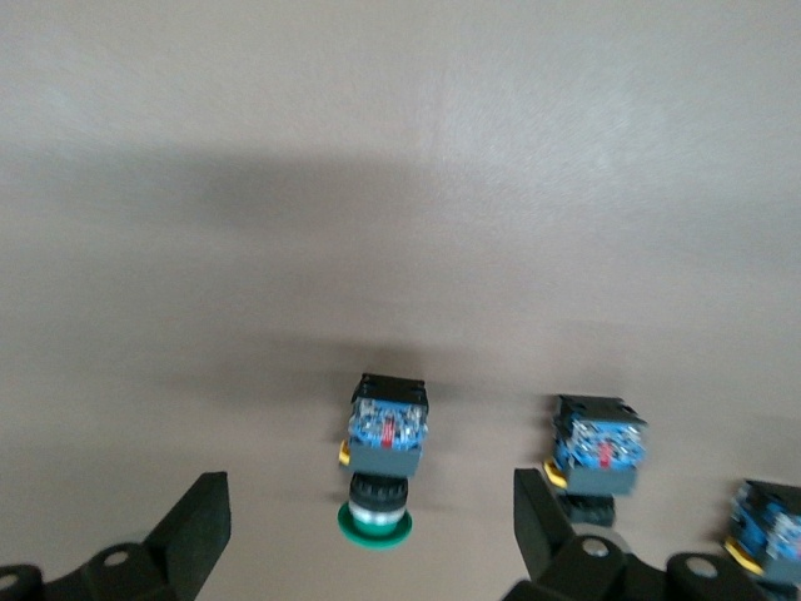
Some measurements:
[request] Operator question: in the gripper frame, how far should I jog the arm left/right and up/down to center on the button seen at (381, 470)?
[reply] 0.001 m right and 0.022 m down
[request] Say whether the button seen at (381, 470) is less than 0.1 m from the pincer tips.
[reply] Yes
